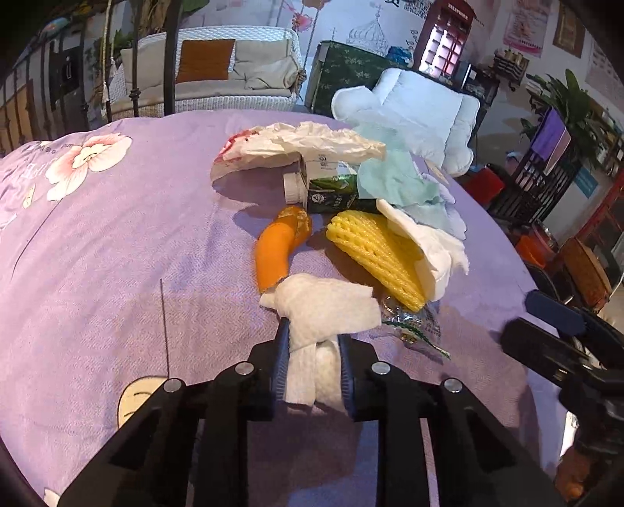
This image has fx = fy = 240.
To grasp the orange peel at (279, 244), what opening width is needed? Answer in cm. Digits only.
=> 2.5
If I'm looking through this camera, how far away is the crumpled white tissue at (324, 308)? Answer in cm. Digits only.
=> 11.4
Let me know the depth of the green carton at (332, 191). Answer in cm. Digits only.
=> 17.8
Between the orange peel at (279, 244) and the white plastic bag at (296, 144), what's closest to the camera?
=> white plastic bag
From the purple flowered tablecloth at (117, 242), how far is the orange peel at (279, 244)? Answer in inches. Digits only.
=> 5.1
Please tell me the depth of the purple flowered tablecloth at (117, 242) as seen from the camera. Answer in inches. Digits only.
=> 5.4
